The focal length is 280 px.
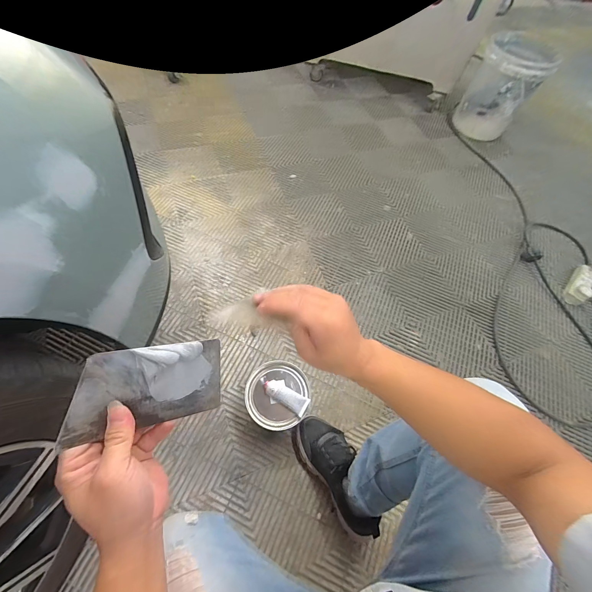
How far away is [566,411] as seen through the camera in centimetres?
78.1

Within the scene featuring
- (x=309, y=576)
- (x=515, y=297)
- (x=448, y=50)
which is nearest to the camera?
(x=309, y=576)

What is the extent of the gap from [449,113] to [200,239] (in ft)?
4.35

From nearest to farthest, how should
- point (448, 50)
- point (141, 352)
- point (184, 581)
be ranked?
point (141, 352)
point (184, 581)
point (448, 50)

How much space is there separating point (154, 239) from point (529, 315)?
3.763ft

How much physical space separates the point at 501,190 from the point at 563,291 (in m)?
0.46

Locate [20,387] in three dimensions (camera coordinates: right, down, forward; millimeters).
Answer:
(-316, 104, 320)

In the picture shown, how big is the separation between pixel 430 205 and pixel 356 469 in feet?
3.31

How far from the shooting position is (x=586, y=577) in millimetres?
183

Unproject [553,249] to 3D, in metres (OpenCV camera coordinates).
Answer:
(0.940, -0.170, 1.019)

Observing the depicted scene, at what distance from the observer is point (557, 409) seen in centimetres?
78.5

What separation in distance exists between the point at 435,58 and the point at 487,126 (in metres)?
0.38

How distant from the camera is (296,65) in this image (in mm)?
1449

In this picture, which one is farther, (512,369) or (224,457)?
(512,369)

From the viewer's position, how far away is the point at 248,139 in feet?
3.93

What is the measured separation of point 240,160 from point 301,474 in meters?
1.12

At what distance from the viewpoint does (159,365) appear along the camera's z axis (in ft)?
0.85

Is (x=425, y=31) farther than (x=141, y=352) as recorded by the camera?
Yes

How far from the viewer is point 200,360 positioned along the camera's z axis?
28.7 cm

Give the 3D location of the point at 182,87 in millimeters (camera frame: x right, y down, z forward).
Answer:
(-541, -993, 1332)

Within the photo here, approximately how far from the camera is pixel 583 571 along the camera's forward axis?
184mm

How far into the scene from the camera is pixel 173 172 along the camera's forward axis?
107.7 centimetres

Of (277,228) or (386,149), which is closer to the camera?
(277,228)
